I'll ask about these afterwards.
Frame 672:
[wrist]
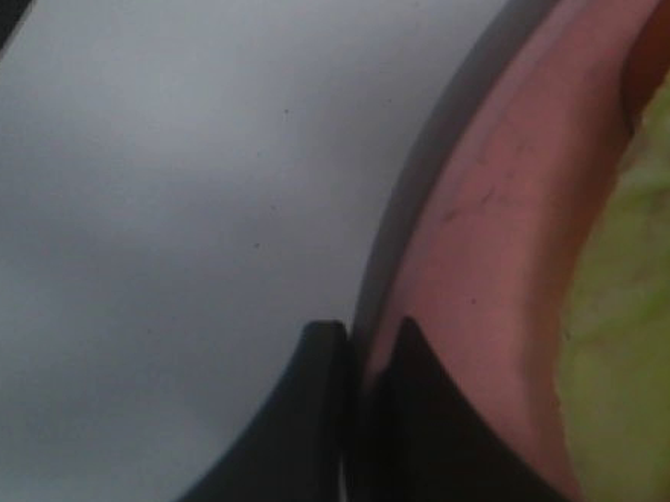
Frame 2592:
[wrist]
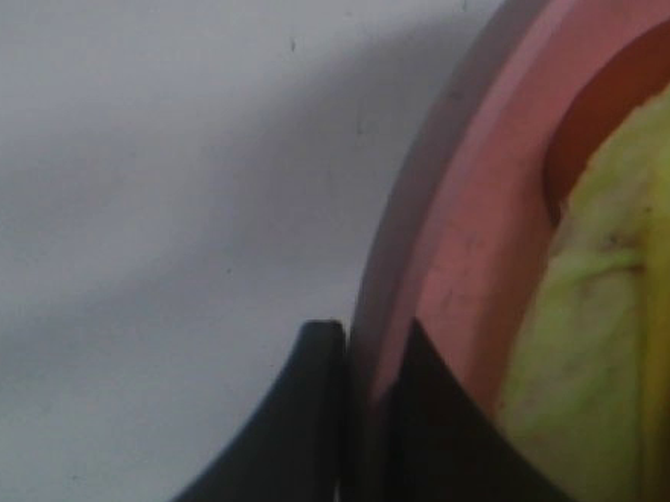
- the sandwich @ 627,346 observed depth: 0.12 meters
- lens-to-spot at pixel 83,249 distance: 0.25 meters
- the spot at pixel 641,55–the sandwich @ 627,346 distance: 0.05 meters
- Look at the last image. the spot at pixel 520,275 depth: 0.13 meters
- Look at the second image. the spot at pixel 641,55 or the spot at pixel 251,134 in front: the spot at pixel 641,55
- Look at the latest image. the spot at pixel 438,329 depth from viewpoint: 0.13 meters
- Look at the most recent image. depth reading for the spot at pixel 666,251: 0.12 meters
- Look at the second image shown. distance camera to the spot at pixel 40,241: 0.25 meters
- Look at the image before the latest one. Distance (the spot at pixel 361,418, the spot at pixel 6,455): 0.17 meters
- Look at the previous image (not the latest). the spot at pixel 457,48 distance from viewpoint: 0.23 meters
